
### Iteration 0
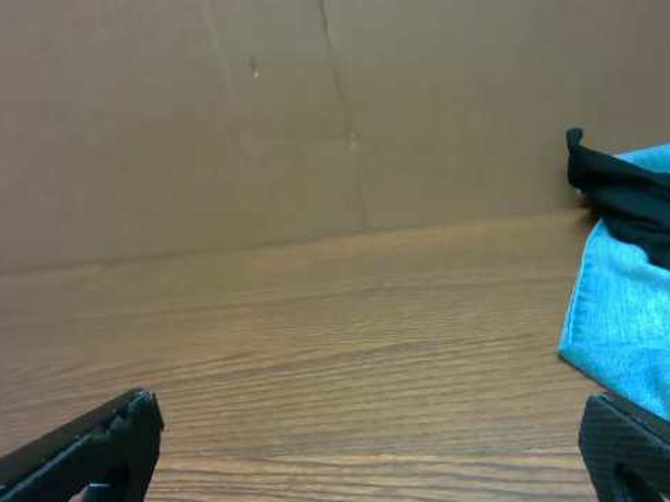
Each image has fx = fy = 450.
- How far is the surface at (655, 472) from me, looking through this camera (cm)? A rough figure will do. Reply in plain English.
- 7cm, roughly.
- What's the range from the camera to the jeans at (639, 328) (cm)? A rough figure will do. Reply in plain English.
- 34cm, roughly.

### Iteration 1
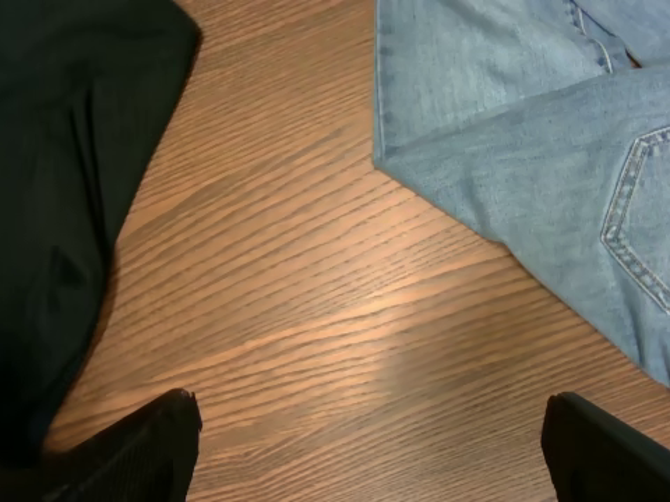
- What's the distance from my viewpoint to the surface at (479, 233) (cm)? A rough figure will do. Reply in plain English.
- The camera is 29cm from the surface at (479, 233).
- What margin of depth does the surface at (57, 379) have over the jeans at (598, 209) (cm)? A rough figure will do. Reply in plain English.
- Around 9cm, I think.
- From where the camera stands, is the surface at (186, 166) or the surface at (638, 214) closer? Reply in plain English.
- Closer: the surface at (638, 214)

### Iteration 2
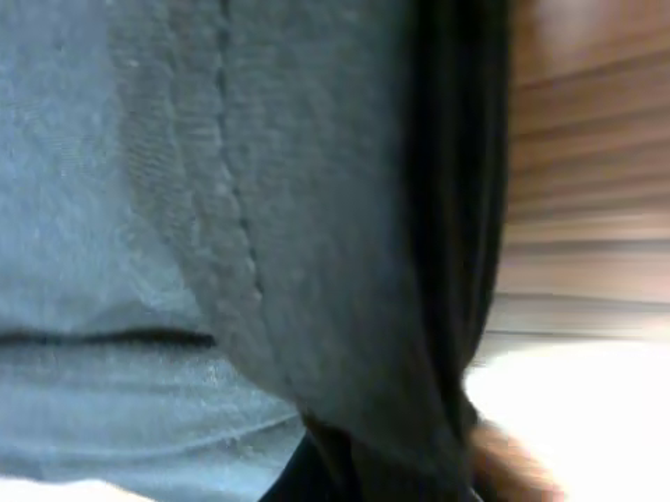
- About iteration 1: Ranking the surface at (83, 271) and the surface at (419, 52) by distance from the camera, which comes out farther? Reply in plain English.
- The surface at (83, 271) sits farther back.

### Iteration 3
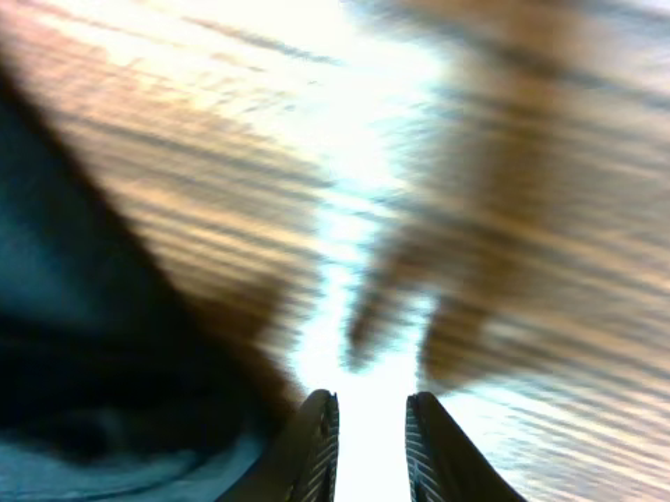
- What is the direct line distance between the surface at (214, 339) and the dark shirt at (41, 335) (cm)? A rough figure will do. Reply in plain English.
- About 4cm, straight-line.
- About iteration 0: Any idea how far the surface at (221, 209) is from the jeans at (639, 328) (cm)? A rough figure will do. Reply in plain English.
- ~54cm
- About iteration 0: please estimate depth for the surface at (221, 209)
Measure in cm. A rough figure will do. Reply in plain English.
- Roughly 68cm.

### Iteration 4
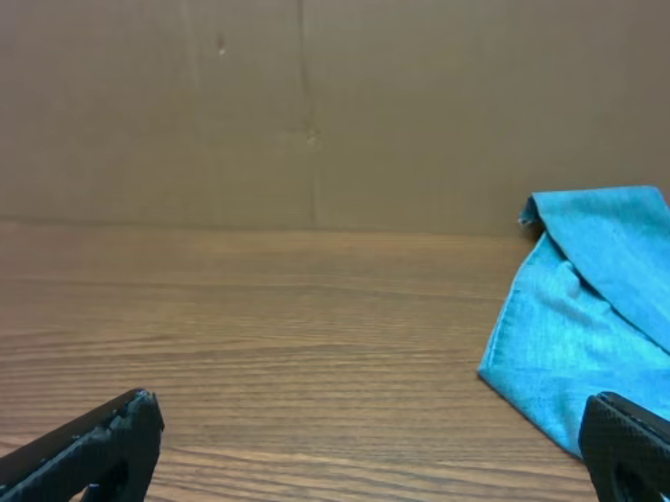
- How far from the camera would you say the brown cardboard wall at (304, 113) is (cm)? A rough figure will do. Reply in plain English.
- 58cm from the camera.
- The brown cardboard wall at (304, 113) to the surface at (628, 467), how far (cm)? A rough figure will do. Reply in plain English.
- That's roughly 55cm.
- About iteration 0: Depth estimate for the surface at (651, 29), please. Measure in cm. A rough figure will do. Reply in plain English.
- The camera is 47cm from the surface at (651, 29).
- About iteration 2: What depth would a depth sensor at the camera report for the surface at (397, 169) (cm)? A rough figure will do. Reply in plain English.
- It's 7cm away.
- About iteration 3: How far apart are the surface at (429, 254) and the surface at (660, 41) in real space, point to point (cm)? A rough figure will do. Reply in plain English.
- That's roughly 5cm.
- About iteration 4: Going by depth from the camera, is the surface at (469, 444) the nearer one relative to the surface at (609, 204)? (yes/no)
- yes
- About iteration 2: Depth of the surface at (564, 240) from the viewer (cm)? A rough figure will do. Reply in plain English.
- 6cm, roughly.
